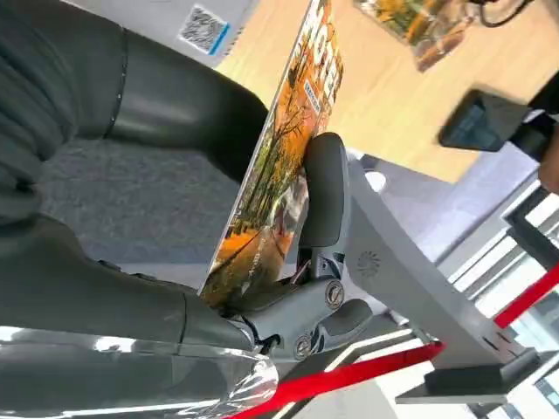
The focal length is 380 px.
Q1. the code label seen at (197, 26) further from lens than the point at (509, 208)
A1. nope

